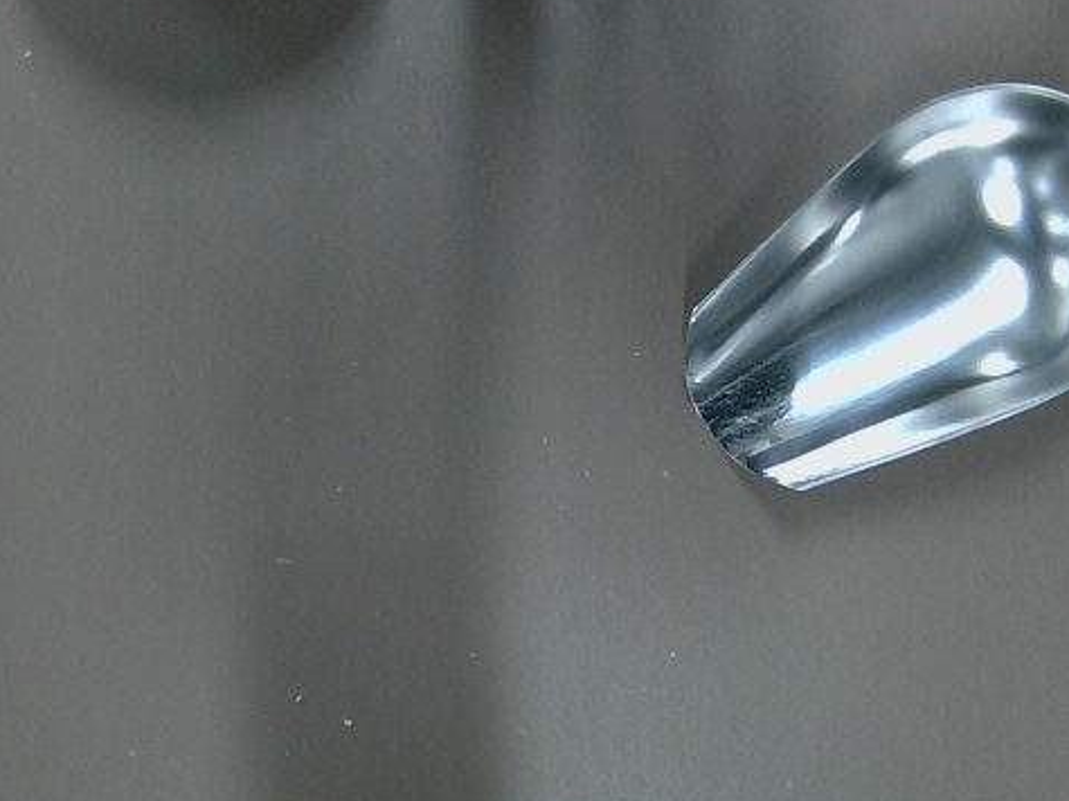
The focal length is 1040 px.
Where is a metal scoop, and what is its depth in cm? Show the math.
Pixel: (973, 266)
Opposite edges: (932, 102), (1057, 393)
Apparent size = √((1057 - 932)² + (393 - 102)²) = 317 px
Physical size ≈ 9.9 cm
Depth = focal length × physical size / apparent size = 1040 × 9.9 / 317 = 32.5 cm
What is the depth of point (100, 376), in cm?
37.3
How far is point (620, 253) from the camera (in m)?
0.363
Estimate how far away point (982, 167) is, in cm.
32.6
